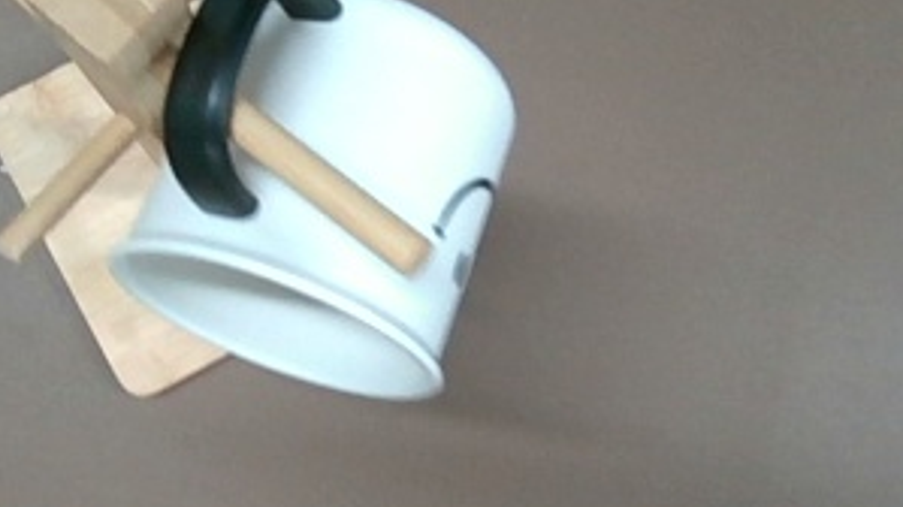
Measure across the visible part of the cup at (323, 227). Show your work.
Real size ≈ 10.5 cm
Endpoints: (257, 361), (431, 13)
Size in pixels = √((431 − 257)² + (361 − 13)²) = 389 px
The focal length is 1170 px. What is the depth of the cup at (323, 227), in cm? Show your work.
Distance from the camera = focal length × real size / size in pixels = 1170 × 10.5 / 389 = 31.6 cm
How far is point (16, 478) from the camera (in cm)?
56.3
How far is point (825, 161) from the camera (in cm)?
60.7
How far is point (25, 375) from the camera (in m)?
0.566
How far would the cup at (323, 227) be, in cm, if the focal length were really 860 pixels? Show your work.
Distance from the camera = focal length × real size / size in pixels = 860 × 10.5 / 389 = 23.2 cm
